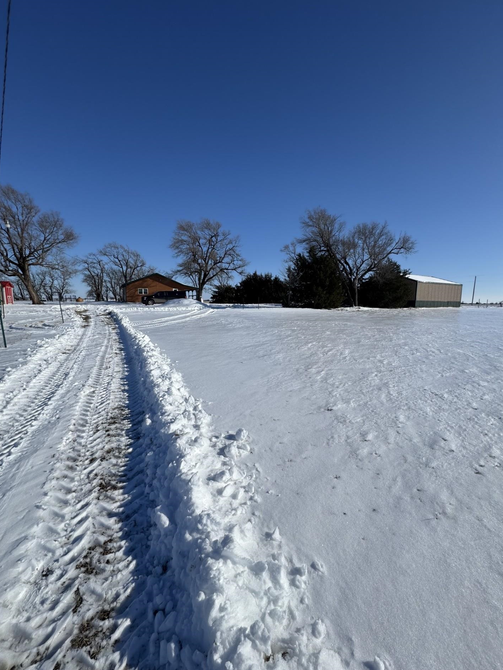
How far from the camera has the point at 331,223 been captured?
114ft

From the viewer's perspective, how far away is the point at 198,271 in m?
43.2

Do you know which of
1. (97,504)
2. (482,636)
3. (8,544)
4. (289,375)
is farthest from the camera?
(289,375)

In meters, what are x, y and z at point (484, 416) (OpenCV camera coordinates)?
(3.18, 1.11, 3.95)

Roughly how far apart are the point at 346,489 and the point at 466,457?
146cm

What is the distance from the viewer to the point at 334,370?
6.32 m

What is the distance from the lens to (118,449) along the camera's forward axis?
3393 millimetres

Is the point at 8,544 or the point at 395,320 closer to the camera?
the point at 8,544

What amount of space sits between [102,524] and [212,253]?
141ft

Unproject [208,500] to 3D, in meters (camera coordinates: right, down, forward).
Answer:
(-0.35, 1.38, 2.44)

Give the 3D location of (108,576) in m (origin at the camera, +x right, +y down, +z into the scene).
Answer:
(-0.96, 1.63, 1.97)

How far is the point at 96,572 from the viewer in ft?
6.57

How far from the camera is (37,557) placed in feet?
6.79

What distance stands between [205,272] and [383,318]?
28.5 meters

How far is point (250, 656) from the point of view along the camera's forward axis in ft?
4.65

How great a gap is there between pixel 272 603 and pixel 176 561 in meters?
0.70

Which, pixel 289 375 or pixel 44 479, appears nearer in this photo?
pixel 44 479

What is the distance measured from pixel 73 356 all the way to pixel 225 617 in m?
7.82

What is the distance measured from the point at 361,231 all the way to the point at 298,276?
37.6ft

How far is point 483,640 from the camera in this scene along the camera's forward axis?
60.6 inches

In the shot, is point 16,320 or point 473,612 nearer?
point 473,612

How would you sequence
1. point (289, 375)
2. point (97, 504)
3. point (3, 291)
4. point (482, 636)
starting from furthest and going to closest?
point (3, 291) → point (289, 375) → point (97, 504) → point (482, 636)

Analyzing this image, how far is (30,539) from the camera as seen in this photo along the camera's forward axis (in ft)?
7.19
